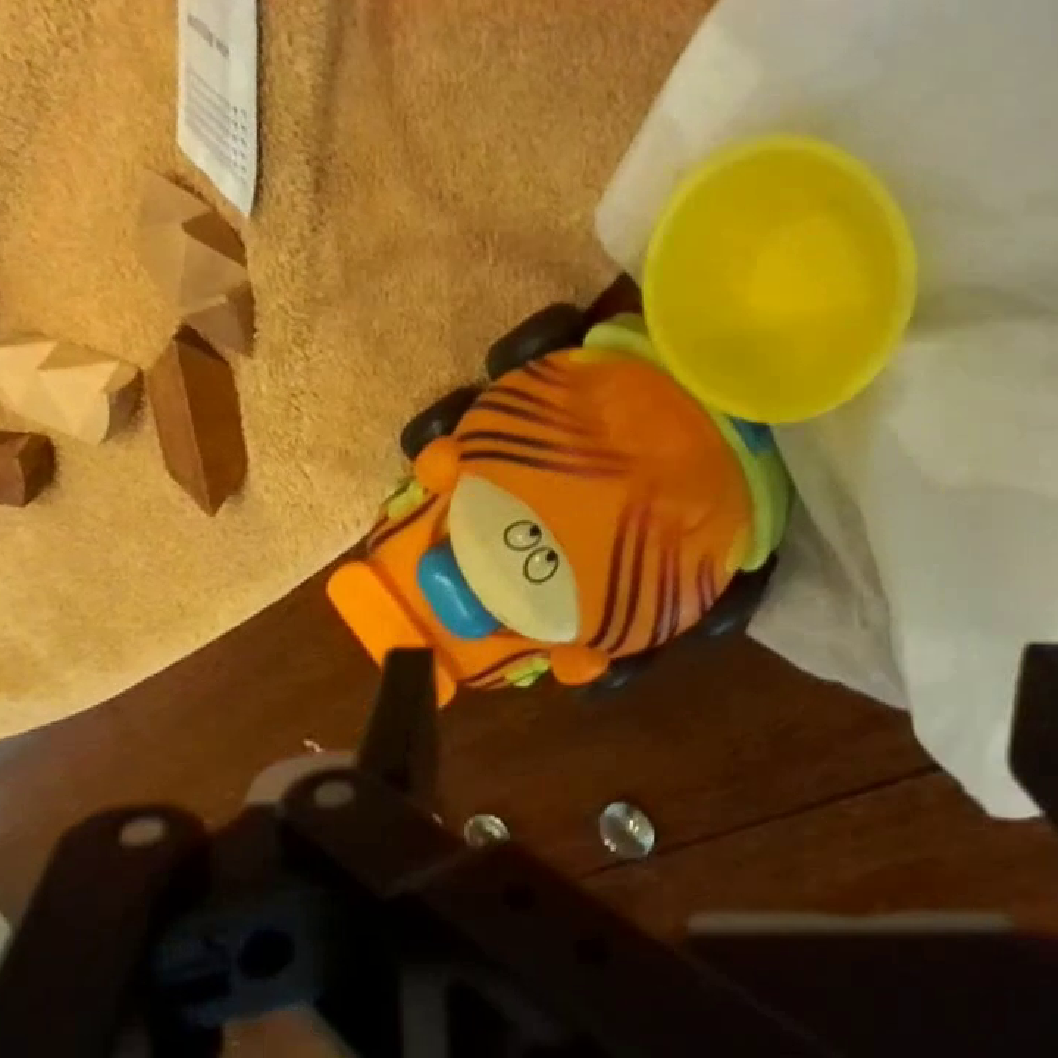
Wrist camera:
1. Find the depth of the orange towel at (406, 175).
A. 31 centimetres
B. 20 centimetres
A
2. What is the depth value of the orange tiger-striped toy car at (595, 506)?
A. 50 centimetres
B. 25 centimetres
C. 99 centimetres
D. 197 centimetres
B
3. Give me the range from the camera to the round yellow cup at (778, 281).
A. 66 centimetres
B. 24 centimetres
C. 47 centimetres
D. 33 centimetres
B
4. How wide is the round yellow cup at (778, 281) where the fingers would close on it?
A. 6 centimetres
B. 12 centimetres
A
